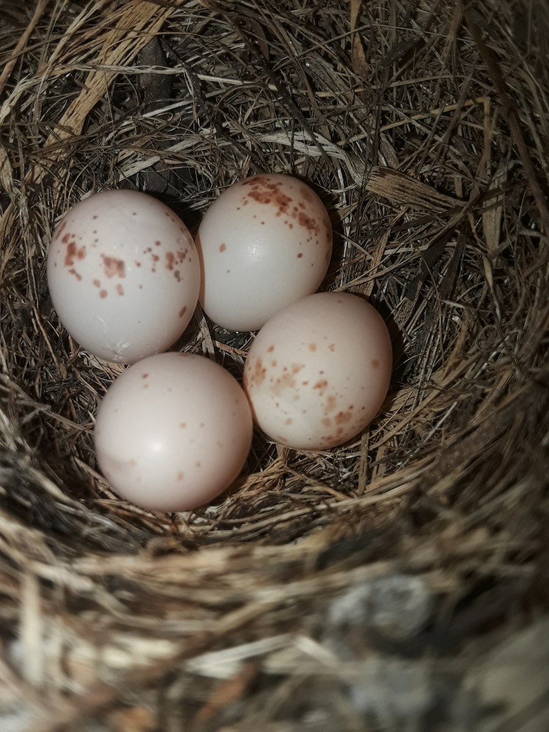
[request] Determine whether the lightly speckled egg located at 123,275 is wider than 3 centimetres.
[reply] No
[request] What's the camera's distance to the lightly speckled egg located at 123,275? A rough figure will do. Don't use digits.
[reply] Nine centimetres
